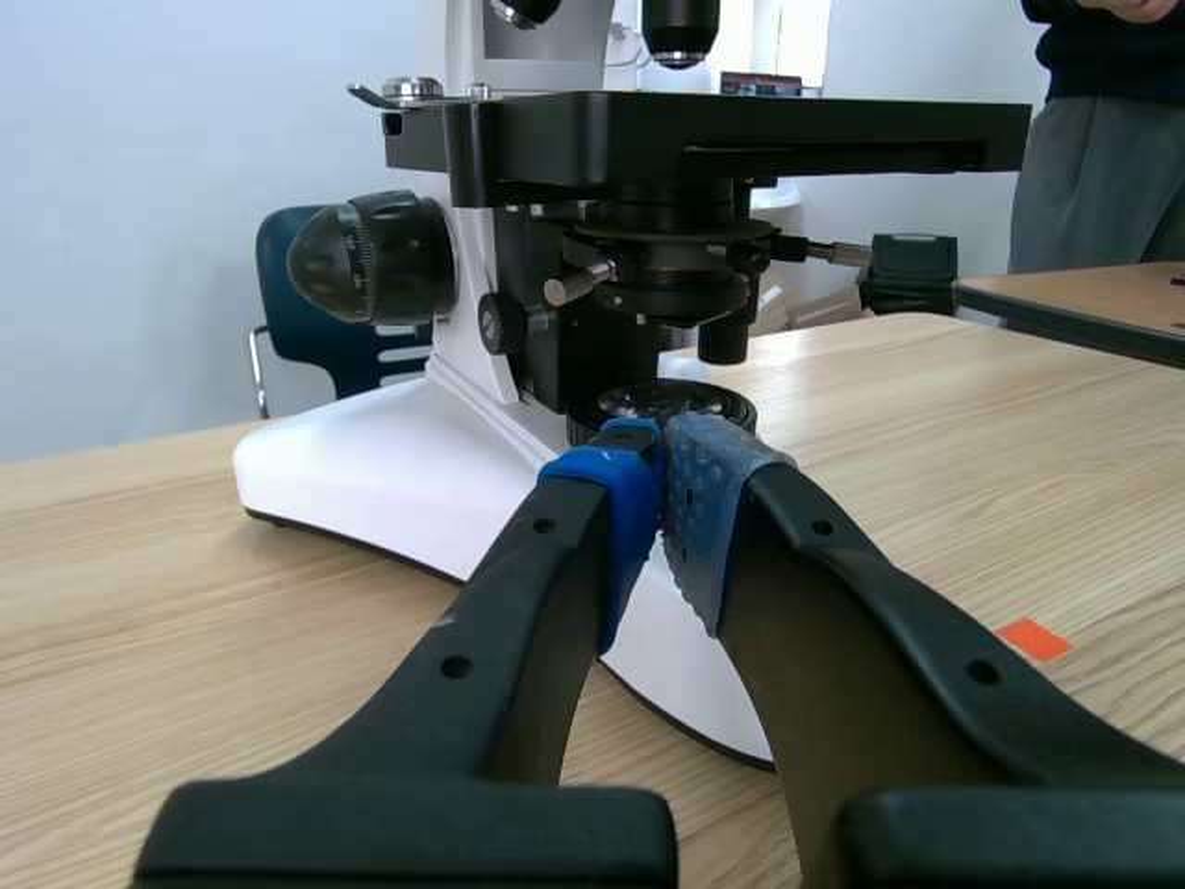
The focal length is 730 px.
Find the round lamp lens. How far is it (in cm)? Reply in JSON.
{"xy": [684, 395], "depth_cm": 25.2}
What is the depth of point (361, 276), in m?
0.279
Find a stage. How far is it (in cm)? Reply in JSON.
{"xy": [741, 139], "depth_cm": 14.7}
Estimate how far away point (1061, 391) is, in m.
0.522
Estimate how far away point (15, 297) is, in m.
0.915
